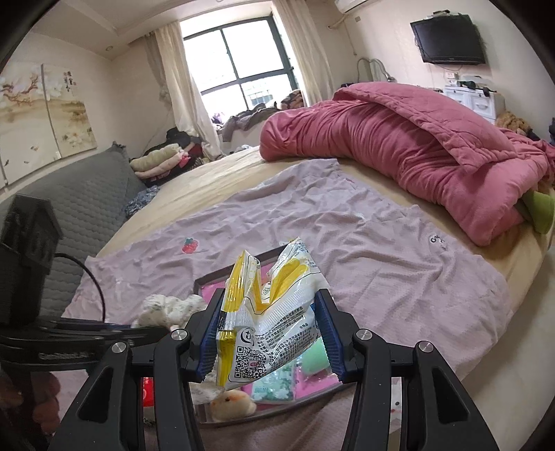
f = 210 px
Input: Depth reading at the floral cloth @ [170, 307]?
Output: 6 inches
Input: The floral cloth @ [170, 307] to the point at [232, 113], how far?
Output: 144 inches
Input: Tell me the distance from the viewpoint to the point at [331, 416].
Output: 7 inches
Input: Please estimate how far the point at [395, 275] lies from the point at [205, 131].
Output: 105 inches
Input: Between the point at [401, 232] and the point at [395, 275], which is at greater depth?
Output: the point at [401, 232]
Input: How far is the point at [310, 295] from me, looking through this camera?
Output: 4 inches
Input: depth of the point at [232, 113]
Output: 122 inches
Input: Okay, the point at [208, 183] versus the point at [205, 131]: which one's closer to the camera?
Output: the point at [208, 183]
